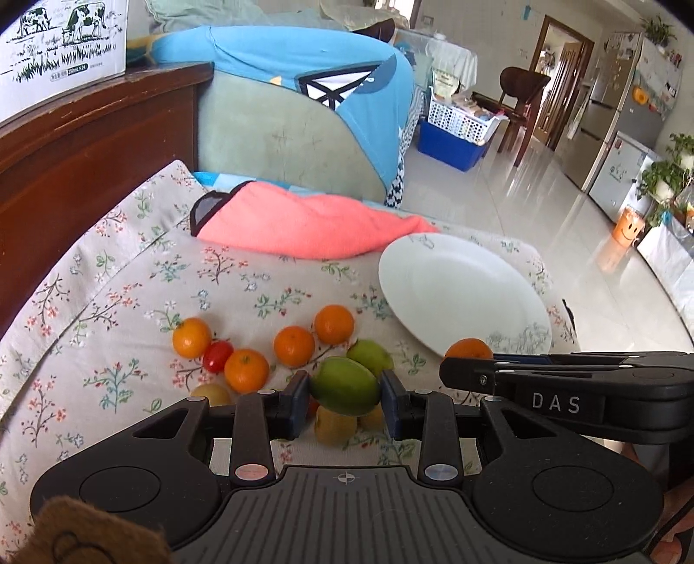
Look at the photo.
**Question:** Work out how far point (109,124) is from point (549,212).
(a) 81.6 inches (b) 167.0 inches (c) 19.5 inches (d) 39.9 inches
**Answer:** a

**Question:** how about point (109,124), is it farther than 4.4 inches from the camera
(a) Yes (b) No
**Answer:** a

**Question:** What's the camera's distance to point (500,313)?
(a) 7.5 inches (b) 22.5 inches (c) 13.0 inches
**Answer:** c

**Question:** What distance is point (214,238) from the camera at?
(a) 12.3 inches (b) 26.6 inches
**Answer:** a

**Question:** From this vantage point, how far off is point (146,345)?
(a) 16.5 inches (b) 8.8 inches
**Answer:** b

